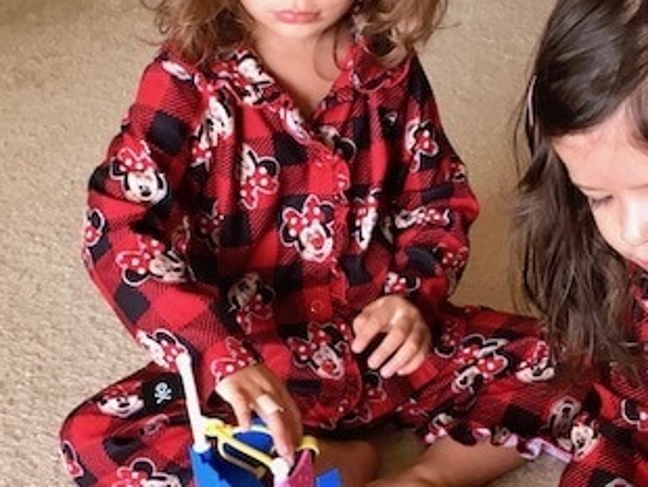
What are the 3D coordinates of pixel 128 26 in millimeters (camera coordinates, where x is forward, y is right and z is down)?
(1861, -246, -274)

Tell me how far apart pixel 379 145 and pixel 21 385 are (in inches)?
14.1

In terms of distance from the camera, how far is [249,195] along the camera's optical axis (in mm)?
1065

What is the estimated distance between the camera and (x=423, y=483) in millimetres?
1009

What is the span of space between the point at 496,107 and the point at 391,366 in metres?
0.60

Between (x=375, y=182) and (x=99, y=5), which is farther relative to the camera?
(x=99, y=5)

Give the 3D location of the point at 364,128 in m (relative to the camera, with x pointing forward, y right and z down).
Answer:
(1.08, 0.03, -0.08)

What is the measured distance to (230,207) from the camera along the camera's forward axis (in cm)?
107

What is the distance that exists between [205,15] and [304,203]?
0.16 metres

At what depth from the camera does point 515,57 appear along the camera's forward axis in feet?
5.49

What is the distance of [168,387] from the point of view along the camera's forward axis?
1073 mm

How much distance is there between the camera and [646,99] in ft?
2.51

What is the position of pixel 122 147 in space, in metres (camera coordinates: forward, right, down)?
(1.03, -0.14, -0.07)

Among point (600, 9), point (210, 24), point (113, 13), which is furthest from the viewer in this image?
point (113, 13)

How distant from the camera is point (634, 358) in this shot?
947mm

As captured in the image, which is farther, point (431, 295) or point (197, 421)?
point (431, 295)

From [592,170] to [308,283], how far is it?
1.16ft

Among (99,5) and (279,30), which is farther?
(99,5)

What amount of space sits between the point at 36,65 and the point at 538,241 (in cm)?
98

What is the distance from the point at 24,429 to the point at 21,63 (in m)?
0.74

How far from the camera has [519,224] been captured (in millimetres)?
943

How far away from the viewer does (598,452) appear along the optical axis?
3.17ft

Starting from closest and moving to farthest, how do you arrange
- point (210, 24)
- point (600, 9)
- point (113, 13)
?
point (600, 9) < point (210, 24) < point (113, 13)
